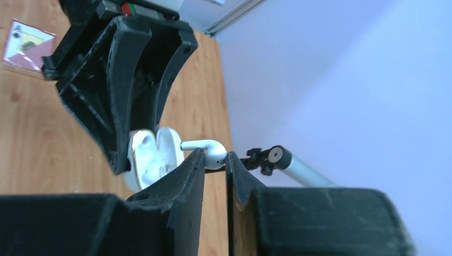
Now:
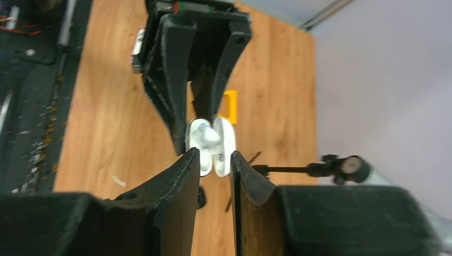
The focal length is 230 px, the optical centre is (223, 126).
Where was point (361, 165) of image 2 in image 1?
[282, 153]
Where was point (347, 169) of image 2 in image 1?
[272, 159]
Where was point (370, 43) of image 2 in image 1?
[266, 49]
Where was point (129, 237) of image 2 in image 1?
on the gripper
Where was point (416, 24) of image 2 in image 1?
[297, 35]
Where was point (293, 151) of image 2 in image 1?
hidden
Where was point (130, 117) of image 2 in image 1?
[11, 136]
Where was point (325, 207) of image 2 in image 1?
on the gripper
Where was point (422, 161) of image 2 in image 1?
[314, 145]
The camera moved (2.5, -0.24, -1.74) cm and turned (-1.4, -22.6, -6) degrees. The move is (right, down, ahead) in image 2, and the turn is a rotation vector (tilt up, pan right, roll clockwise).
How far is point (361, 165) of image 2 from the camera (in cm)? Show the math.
Same point in image 1: (282, 153)
Lens distortion: small
With the camera's turn undone = (282, 153) rotated by (1.4, 22.6, 6) degrees = (392, 165)
Shift in x = 392 - 361 = 31 px
Pixels from centre = 392 - 223 = 169 px
Depth = (focal length * move right - pixels from centre * move ahead) / shift = (230 * 2.5 - 169 * (-1.74)) / 31 = (575 - (-294.06)) / 31 = 869.06 / 31 = 28.0 cm
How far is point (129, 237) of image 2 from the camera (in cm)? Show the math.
Same point in image 1: it moves with the camera, so can't triangulate
Depth by eye ~ 5.1 cm
